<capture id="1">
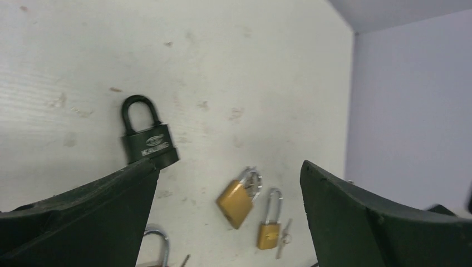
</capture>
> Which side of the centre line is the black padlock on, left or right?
Left
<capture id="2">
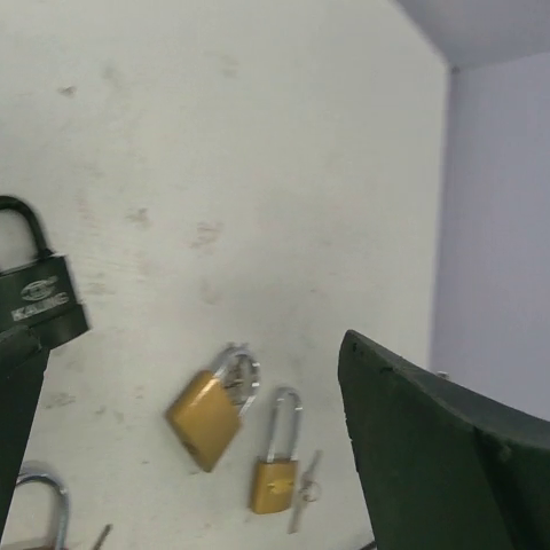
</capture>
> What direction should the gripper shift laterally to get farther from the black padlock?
Right
